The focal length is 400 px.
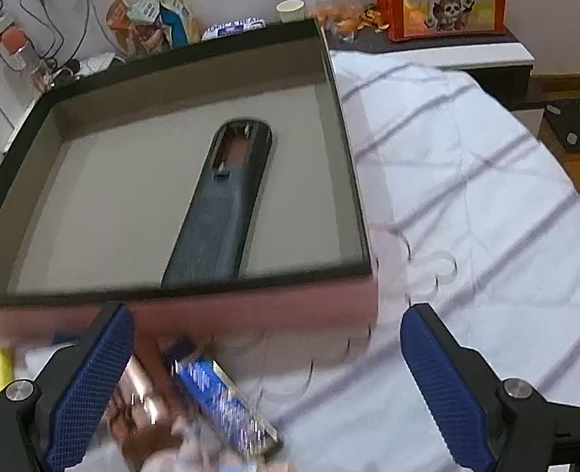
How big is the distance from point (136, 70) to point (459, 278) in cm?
31.4

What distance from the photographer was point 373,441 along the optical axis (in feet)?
0.566

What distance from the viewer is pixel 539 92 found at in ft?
2.894

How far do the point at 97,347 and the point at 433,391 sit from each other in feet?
0.277

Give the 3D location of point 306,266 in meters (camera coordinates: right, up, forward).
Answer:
(0.010, -0.018, 0.234)

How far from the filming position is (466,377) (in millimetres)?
79

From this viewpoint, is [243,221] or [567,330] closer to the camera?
[567,330]

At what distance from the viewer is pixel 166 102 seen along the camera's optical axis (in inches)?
13.79

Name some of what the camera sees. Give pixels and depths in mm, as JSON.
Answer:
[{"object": "blue bar", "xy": [223, 398], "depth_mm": 188}, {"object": "white striped cloth", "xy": [480, 213], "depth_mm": 229}, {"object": "box", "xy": [168, 317], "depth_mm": 199}]

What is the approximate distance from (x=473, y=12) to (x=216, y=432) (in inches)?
40.62

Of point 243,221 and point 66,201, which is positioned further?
point 66,201

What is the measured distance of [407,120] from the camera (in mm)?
285

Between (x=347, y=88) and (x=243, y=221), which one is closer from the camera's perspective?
(x=243, y=221)

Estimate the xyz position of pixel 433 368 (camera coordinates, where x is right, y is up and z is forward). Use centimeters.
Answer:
(3.6, -3.4, 9.3)

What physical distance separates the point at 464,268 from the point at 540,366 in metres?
0.072

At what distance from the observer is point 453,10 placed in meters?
0.816

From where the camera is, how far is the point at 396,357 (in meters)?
0.195

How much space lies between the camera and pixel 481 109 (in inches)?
10.93
